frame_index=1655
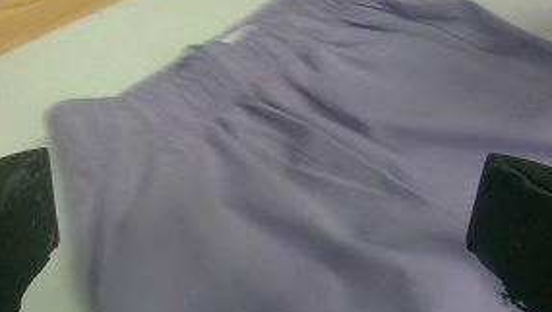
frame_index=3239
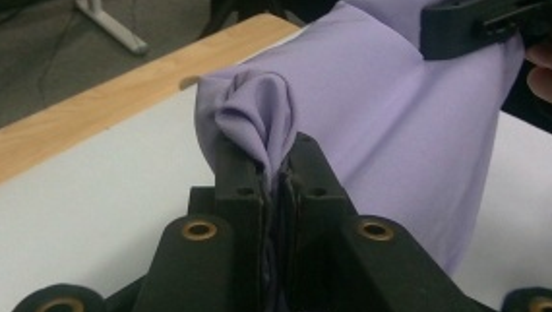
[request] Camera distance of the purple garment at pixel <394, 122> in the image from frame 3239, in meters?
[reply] 0.161 m
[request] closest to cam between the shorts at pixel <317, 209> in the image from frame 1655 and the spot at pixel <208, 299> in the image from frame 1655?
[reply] The spot at pixel <208, 299> in the image from frame 1655
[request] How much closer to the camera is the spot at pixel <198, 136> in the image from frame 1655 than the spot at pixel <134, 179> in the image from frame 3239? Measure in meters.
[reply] 0.169 m
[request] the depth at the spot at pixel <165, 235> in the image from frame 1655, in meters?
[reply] 0.200 m
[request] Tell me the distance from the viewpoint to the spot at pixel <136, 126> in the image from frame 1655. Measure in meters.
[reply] 0.234 m
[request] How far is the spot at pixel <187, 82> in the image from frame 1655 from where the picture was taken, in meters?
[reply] 0.258 m
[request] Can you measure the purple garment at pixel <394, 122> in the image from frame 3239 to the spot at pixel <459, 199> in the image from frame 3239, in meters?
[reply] 0.044 m
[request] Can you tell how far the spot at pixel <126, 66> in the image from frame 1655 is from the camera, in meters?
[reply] 0.262 m
